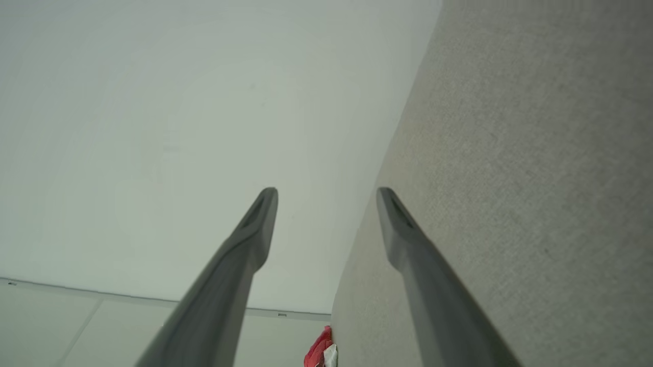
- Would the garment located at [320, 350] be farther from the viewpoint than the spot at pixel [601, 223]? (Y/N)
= Y
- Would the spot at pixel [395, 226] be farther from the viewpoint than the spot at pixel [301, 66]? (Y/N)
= N
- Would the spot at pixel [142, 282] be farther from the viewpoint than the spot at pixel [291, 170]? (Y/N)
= Y
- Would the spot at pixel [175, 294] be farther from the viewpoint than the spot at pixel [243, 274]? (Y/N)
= Y
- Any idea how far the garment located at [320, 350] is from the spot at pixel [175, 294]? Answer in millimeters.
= 839
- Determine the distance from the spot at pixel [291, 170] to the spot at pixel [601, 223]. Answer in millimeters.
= 647
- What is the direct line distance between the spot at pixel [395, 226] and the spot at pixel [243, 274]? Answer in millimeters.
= 52
